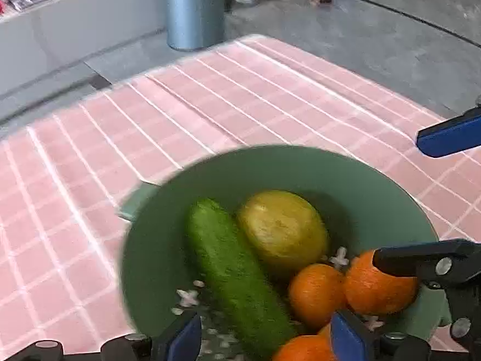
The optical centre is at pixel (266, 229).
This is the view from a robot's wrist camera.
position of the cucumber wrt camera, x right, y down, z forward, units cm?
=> (-1.8, 3.7, 25.7)
